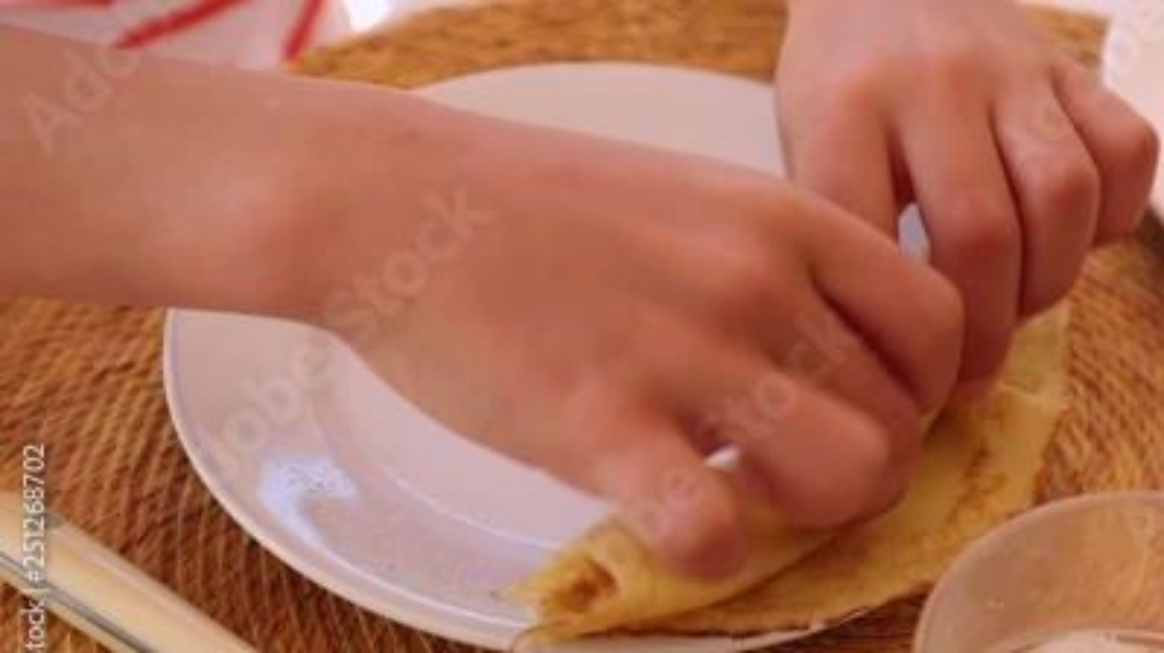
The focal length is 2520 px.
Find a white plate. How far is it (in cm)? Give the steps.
Position in the image: (401, 462)
Edge pixels: (301, 572), (687, 71)
Span in the image = √((687 - 301)² + (572 - 71)²) = 632 px
Real span ≈ 17.1 cm
Distance from the camera = focal length × real span / span in the image = 2520 × 17.1 / 632 = 68.2 cm
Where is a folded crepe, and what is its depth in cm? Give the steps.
Position in the image: (827, 564)
Edge pixels: (517, 645), (1060, 412)
Span in the image = √((1060 - 517)² + (645 - 412)²) = 591 px
Real span ≈ 15.4 cm
Distance from the camera = focal length × real span / span in the image = 2520 × 15.4 / 591 = 65.7 cm
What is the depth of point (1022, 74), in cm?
69.8
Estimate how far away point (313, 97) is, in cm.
62.2
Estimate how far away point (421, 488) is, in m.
0.680
